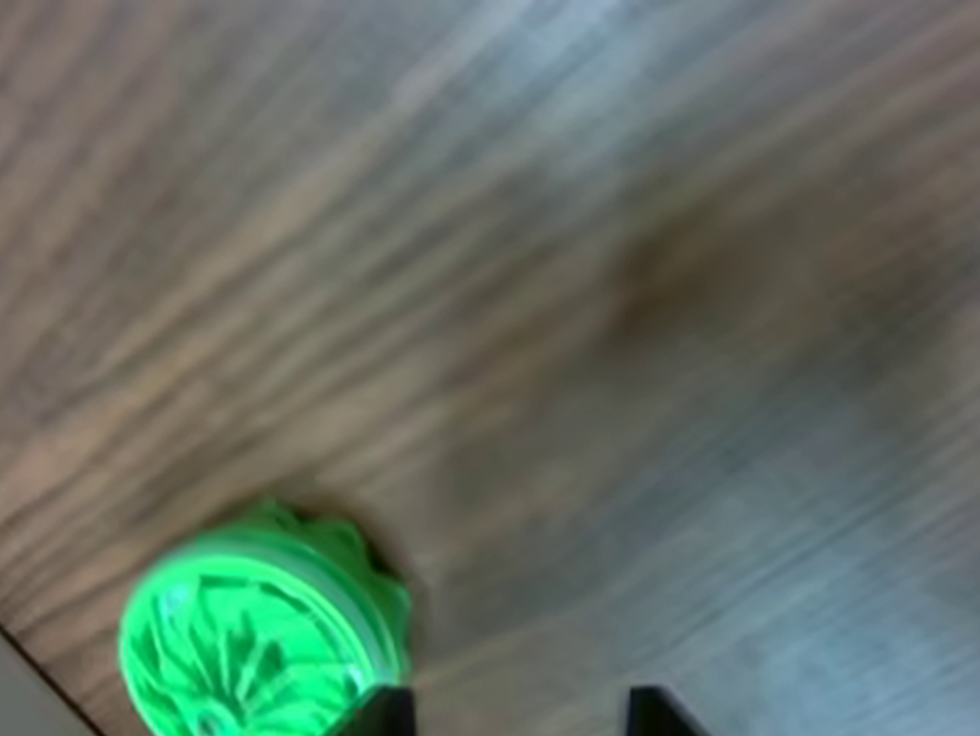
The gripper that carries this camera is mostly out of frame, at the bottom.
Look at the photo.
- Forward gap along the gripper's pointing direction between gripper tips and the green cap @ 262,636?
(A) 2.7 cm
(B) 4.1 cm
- (B) 4.1 cm
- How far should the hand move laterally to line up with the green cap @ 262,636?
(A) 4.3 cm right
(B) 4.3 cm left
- (B) 4.3 cm left
